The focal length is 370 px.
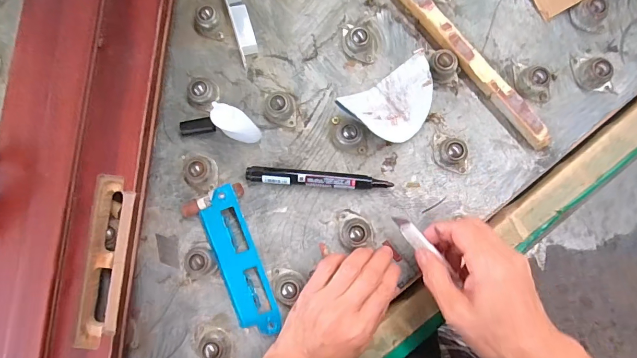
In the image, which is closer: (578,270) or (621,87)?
(621,87)

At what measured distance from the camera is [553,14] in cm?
36.7

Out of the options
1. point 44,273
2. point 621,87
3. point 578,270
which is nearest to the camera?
point 44,273

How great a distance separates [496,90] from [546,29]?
0.306ft

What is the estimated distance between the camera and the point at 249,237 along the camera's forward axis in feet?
1.12

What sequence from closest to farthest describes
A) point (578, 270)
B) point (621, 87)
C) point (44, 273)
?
point (44, 273) → point (621, 87) → point (578, 270)

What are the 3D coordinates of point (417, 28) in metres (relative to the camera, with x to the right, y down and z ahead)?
(0.101, -0.152, 0.371)

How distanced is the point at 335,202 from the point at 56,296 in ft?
0.82

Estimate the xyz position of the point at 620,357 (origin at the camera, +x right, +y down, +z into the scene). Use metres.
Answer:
(0.932, 0.550, 1.130)

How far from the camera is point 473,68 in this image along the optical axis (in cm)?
34.9

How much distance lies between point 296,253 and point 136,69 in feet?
0.73

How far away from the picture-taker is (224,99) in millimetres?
369

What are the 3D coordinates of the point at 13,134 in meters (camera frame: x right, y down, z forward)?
(-0.270, -0.040, 0.325)

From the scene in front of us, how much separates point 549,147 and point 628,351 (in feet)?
3.98

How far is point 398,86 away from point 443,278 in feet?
0.59

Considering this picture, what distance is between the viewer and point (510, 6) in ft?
1.23

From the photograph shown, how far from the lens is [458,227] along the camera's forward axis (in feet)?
0.94

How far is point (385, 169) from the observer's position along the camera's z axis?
0.36 metres

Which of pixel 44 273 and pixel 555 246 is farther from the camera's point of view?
pixel 555 246

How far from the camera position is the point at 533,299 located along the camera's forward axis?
0.844 ft

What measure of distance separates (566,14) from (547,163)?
0.15m

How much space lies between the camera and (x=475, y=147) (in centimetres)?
35.7
